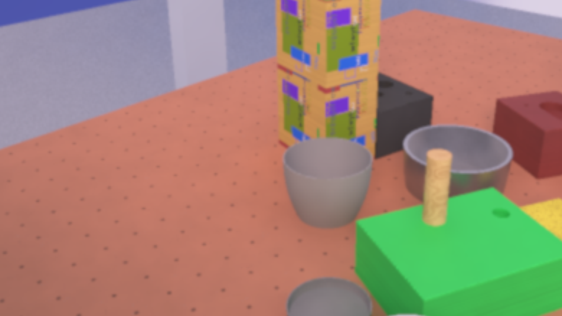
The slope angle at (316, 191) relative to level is 85 deg.
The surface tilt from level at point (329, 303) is 0 deg.
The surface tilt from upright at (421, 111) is 0 deg.
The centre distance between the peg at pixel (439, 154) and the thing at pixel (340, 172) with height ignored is 149mm.
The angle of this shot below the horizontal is 28 deg.
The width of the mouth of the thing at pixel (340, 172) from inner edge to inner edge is 97mm.
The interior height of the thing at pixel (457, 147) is 50mm.
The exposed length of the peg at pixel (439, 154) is 70mm.
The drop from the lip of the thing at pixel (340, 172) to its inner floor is 66mm.
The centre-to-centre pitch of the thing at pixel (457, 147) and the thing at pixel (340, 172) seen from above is 170mm.
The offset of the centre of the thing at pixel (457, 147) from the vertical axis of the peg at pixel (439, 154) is 180mm.
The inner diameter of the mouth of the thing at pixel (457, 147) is 121mm.
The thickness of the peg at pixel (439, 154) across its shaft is 23mm.
